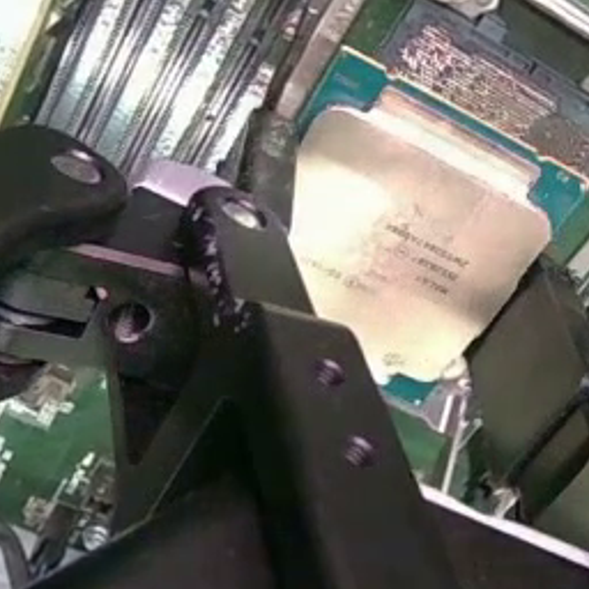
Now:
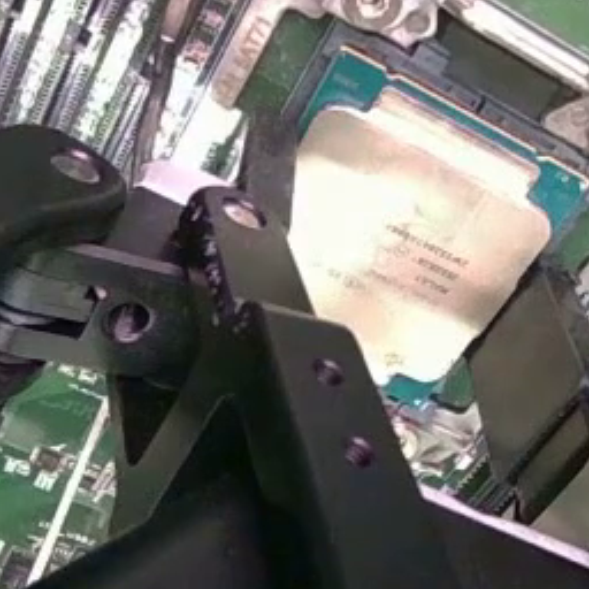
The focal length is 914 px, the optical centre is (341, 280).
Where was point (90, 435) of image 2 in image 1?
hidden
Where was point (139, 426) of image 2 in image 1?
on the gripper
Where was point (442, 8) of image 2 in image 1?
out of view
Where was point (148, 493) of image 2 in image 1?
on the gripper
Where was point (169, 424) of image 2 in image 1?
on the gripper
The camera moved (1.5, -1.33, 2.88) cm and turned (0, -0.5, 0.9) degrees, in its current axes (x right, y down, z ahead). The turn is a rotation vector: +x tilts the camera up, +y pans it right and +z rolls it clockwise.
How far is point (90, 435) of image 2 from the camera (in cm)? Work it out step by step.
In image 1: hidden, so can't triangulate
Depth by eye ~ 18.3 cm
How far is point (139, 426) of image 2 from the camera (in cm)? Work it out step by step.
In image 1: it moves with the camera, so can't triangulate
Depth by eye ~ 11.1 cm
